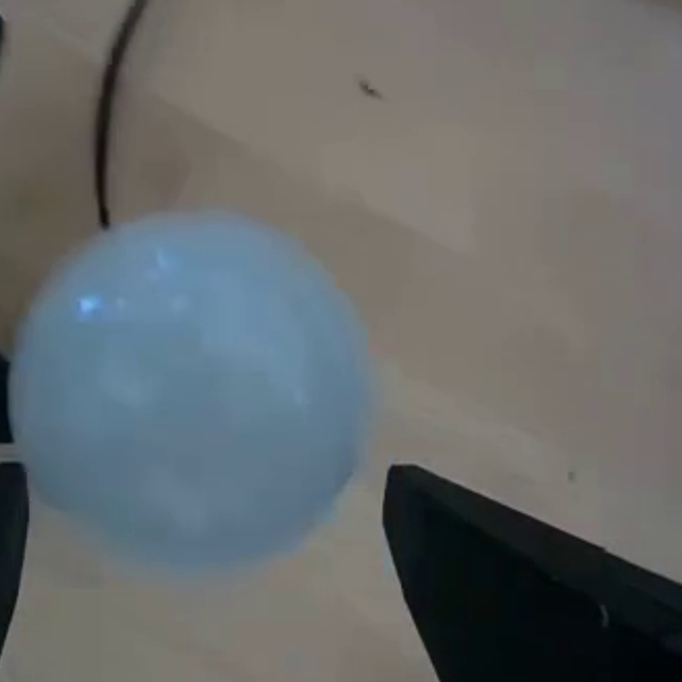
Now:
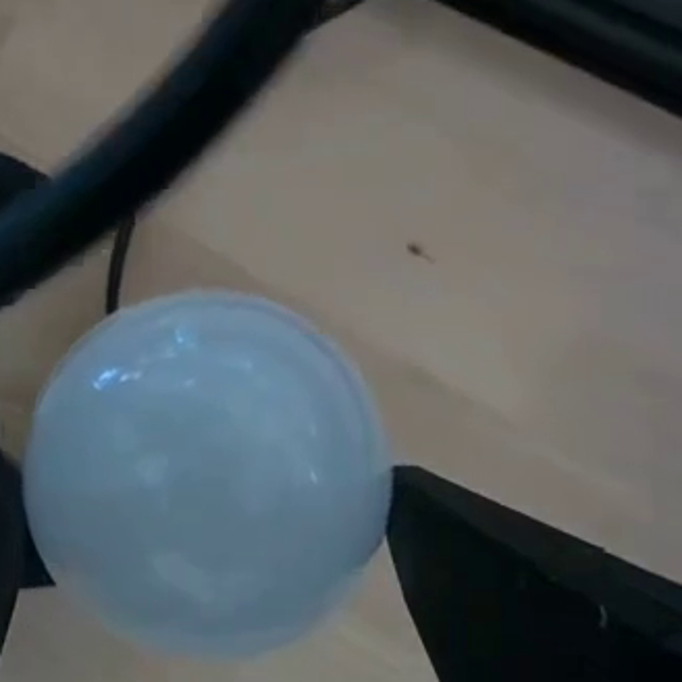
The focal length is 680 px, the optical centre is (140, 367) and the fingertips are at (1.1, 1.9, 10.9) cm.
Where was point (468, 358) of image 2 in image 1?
[416, 197]
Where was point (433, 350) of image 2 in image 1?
[382, 190]
